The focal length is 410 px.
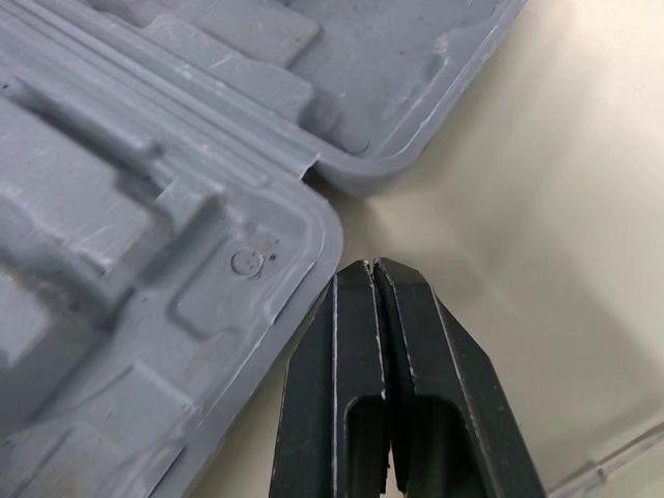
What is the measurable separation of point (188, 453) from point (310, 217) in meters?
0.055

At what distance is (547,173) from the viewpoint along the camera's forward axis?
11.9 cm

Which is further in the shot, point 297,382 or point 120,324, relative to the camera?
point 120,324

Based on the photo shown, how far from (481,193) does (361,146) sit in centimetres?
3.7

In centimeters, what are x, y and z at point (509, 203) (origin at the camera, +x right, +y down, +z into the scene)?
(5.0, -1.3, 11.4)

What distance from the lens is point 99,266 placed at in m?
0.091

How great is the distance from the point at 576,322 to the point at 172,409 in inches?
3.88

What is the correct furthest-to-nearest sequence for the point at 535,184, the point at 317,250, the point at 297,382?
the point at 535,184 → the point at 317,250 → the point at 297,382

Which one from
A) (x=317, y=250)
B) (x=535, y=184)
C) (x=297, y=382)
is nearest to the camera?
(x=297, y=382)

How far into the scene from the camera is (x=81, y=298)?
0.094m

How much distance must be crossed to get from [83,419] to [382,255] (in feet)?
0.253

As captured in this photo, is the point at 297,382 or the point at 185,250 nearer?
the point at 297,382

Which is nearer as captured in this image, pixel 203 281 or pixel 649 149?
pixel 203 281

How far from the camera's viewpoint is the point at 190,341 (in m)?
0.093

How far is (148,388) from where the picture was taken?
0.089 metres

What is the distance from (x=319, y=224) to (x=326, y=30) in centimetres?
7.2

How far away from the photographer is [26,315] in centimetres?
8.5

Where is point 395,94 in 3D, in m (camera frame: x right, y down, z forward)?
(0.018, -0.045, 0.118)

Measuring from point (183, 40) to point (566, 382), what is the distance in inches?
5.37

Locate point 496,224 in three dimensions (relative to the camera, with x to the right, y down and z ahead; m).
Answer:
(0.045, -0.007, 0.111)

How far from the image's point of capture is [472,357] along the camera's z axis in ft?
0.210

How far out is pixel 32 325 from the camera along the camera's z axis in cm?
8.5

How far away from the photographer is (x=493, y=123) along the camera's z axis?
123 mm
